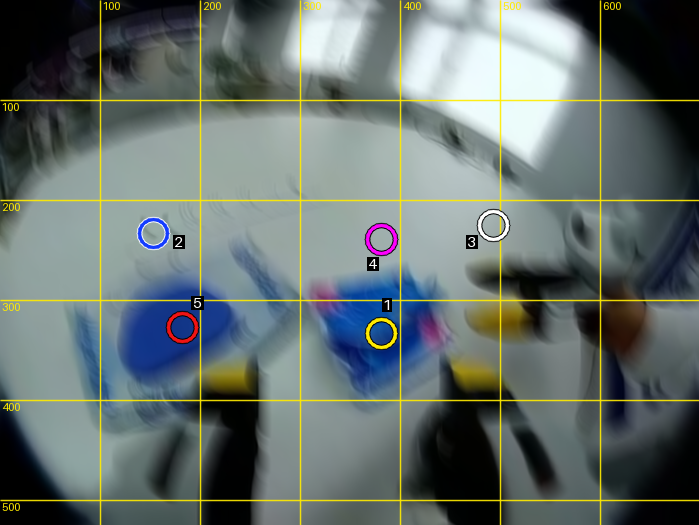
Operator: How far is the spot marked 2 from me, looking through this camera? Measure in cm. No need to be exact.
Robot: 22cm.
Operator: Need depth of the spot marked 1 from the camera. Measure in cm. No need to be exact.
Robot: 20cm.
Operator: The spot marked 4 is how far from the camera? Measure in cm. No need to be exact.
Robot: 33cm.
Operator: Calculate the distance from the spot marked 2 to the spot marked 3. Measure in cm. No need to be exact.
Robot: 67cm.
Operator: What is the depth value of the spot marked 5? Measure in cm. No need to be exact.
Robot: 15cm.
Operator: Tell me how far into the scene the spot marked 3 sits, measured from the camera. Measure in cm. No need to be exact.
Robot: 52cm.
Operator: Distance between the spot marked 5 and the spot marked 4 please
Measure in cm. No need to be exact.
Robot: 26cm.
